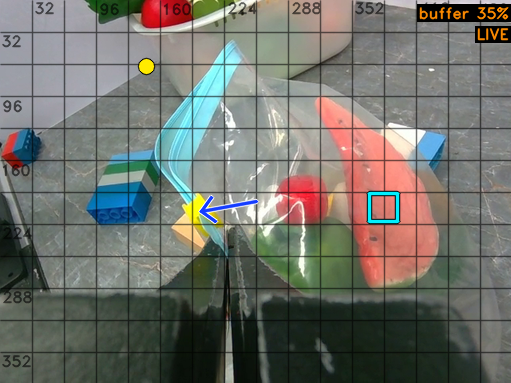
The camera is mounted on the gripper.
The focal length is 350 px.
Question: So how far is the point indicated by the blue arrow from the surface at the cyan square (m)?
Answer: 0.140 m.

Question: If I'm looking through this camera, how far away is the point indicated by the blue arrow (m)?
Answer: 0.118 m.

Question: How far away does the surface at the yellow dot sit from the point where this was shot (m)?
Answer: 0.747 m.

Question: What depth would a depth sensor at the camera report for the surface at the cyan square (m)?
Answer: 0.219 m.

